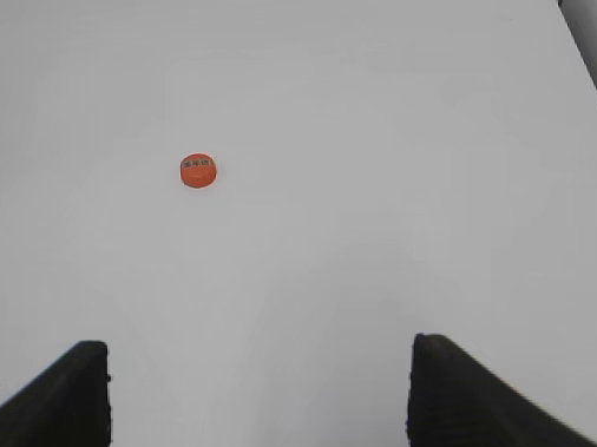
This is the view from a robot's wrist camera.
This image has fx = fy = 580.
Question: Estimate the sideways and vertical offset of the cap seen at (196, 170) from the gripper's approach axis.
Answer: 4.7 centimeters left / 5.6 centimeters down.

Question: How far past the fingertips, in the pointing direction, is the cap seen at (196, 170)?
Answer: 36.8 centimeters.

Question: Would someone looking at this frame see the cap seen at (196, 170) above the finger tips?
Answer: Yes.

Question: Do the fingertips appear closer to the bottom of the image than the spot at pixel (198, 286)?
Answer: Yes.

